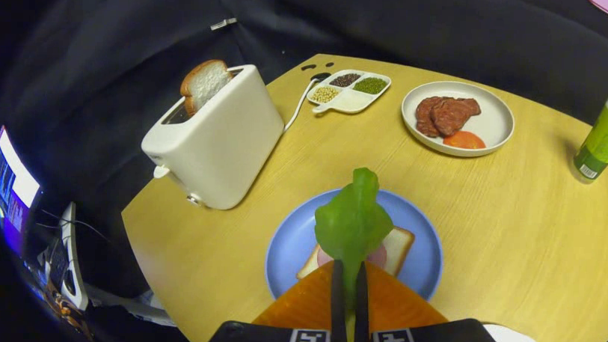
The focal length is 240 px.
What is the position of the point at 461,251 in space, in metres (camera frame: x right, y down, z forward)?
(0.178, 0.110, 0.227)

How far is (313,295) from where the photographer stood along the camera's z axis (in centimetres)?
10.2

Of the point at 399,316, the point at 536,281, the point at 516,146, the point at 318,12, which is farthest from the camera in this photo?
the point at 318,12

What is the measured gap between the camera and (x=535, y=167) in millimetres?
251

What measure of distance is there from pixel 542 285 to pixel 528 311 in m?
0.042

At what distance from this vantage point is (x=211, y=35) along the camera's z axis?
0.755 metres

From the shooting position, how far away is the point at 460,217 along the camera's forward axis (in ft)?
0.837

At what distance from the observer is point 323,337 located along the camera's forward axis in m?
0.063

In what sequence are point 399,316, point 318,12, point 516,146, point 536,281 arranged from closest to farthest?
point 399,316, point 536,281, point 516,146, point 318,12

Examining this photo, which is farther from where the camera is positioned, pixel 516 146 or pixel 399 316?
pixel 516 146

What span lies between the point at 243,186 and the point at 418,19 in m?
0.573

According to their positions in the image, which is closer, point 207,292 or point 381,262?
point 381,262

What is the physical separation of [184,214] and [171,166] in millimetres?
153

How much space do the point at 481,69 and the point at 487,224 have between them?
45.0 cm

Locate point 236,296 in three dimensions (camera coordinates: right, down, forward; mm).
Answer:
(-98, 187, 278)

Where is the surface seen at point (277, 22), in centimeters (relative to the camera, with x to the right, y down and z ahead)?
(-13.3, -62.8, 75.5)

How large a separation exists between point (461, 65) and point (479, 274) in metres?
0.540

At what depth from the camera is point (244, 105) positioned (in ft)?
1.161

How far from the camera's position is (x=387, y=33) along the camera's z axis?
1.748 feet

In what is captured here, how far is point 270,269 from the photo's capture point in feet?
0.847

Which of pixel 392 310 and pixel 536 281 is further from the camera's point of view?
pixel 536 281

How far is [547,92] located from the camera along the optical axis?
32.0cm

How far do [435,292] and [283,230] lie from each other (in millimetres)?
197
